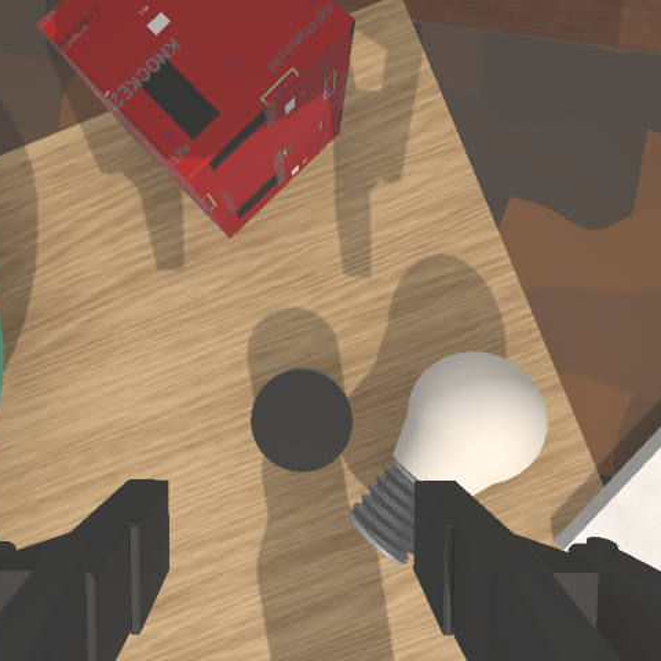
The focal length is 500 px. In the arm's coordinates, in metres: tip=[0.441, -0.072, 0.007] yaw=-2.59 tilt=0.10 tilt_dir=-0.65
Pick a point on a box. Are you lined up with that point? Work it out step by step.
Box: at (215, 87)
Going straight down, the gripper lands at: (296, 471)
Offset right in the picture ≈ -0.020 m
Offset up in the picture ≈ 0.112 m
Picture right, in the arm's axes = (cos(yaw), sin(yaw)) = (cos(-2.59), sin(-2.59)) = (-0.852, -0.524)
Picture up, in the arm's axes = (-sin(yaw), cos(yaw)) = (0.524, -0.852)
Move = offset right × picture right + offset up × picture up = -0.020 × (-0.852, -0.524) + 0.112 × (0.524, -0.852) = (0.076, -0.085) m
Goal = tip + move = (0.441, -0.072) + (0.076, -0.085) = (0.517, -0.157) m
Length of the move = √(0.076² + (-0.085)²) = 0.114 m
Lined up (within 0.02 m)? 0.114 ≥ 0.02, so no
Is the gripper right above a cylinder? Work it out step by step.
Cylinder: at (302, 420)
Going straight down, the gripper lands at: (296, 471)
Offset right in the picture ≈ 0.003 m
Offset up in the picture ≈ 0.018 m
Picture right, in the arm's axes = (cos(yaw), sin(yaw)) = (cos(-2.59), sin(-2.59)) = (-0.852, -0.524)
Picture up, in the arm's axes = (-sin(yaw), cos(yaw)) = (0.524, -0.852)
Move = offset right × picture right + offset up × picture up = 0.003 × (-0.852, -0.524) + 0.018 × (0.524, -0.852) = (0.007, -0.017) m
Goal = tip + move = (0.441, -0.072) + (0.007, -0.017) = (0.448, -0.089) m
Length of the move = √(0.007² + (-0.017)²) = 0.018 m
Lined up (within 0.02 m)? 0.018 < 0.02, so yes
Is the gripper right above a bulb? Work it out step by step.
Bulb: at (455, 438)
Going straight down, the gripper lands at: (296, 471)
Offset right in the picture ≈ 0.050 m
Offset up in the picture ≈ 0.016 m
Picture right, in the arm's axes = (cos(yaw), sin(yaw)) = (cos(-2.59), sin(-2.59)) = (-0.852, -0.524)
Picture up, in the arm's axes = (-sin(yaw), cos(yaw)) = (0.524, -0.852)
Move = offset right × picture right + offset up × picture up = 0.050 × (-0.852, -0.524) + 0.016 × (0.524, -0.852) = (-0.034, -0.040) m
Goal = tip + move = (0.441, -0.072) + (-0.034, -0.040) = (0.407, -0.112) m
Length of the move = √((-0.034)² + (-0.040)²) = 0.052 m
Lined up (within 0.02 m)? 0.052 ≥ 0.02, so no
